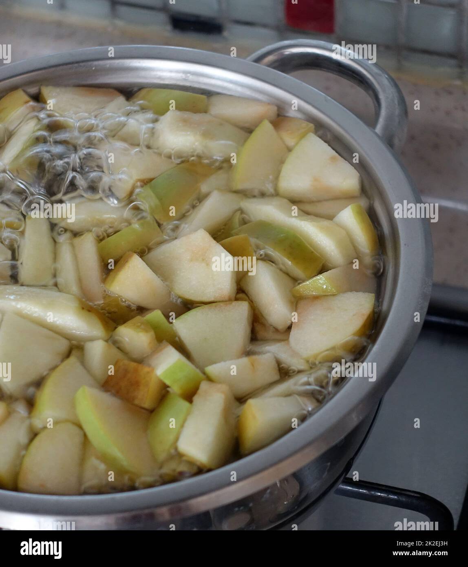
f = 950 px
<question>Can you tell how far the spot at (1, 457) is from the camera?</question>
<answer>38.0 cm</answer>
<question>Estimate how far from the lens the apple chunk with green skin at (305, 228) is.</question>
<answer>43.5 cm</answer>
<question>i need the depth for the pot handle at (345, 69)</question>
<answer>47.5 cm</answer>
